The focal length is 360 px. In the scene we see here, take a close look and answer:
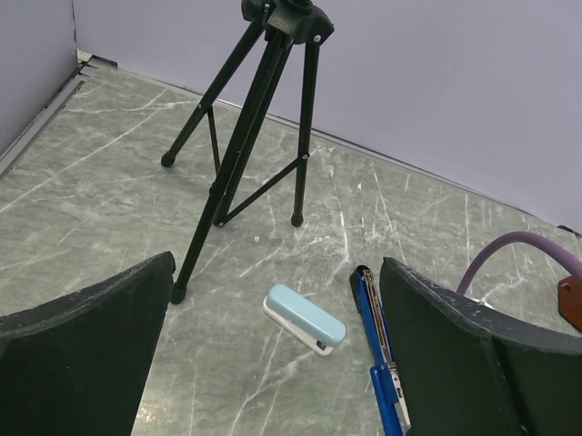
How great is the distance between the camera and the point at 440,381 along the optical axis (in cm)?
8.8

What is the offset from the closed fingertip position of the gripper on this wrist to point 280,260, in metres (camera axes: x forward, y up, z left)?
(0.361, -0.039, 0.007)

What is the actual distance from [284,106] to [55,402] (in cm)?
68.2

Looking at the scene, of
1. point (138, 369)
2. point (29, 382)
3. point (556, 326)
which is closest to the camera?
point (29, 382)

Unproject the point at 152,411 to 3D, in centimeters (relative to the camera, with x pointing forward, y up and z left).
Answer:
(34.9, -18.9, 13.6)

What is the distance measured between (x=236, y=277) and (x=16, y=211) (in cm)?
27.3

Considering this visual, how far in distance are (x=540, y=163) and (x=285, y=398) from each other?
0.71 meters

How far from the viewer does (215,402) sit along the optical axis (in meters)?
0.37

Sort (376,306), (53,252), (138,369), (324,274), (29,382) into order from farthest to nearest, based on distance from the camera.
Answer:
(324,274), (376,306), (53,252), (138,369), (29,382)

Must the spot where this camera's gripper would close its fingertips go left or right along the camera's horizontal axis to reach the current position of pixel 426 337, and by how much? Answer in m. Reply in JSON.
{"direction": "right", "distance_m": 0.043}

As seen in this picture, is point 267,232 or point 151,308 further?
point 267,232

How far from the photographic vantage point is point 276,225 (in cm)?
54.4

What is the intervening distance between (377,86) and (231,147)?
43.8 cm

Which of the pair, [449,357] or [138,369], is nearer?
[449,357]

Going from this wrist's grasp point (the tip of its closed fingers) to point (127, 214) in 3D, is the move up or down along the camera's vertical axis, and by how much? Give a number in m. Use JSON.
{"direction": "up", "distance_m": 0.025}

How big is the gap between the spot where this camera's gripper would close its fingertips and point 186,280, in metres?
0.28

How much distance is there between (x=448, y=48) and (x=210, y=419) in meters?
0.65

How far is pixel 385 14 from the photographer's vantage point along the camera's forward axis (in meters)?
0.56

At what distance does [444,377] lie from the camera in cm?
8.6

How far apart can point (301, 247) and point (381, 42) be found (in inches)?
14.64

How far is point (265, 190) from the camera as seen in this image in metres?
0.46

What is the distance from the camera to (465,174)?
2.600 feet

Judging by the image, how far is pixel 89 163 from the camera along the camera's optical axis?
490mm

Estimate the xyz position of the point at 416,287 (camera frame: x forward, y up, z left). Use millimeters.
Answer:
(107, -20, -38)

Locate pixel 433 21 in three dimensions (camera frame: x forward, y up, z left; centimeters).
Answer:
(56.2, 31.8, -22.9)

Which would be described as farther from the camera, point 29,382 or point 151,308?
point 151,308

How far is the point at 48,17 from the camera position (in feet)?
1.70
